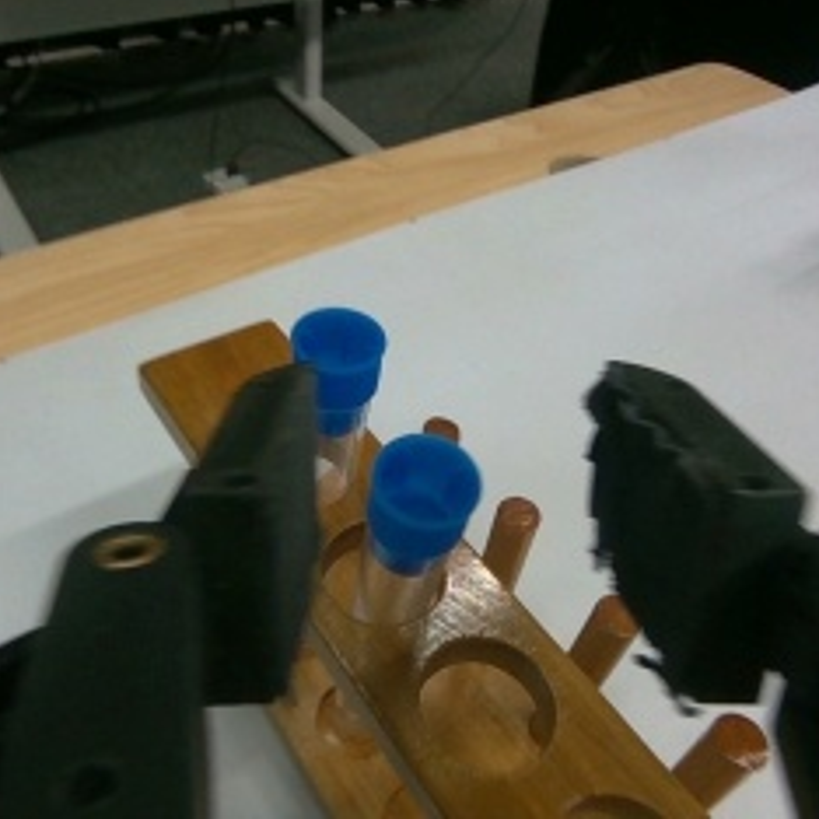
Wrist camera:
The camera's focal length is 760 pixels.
How wide is the blue cap located at (428,477) where the fingers would close on it, in cm?
1.5 cm
What depth does the camera see the blue cap located at (428,477) at?
[a] 21.3 cm
[b] 11.2 cm
[b] 11.2 cm
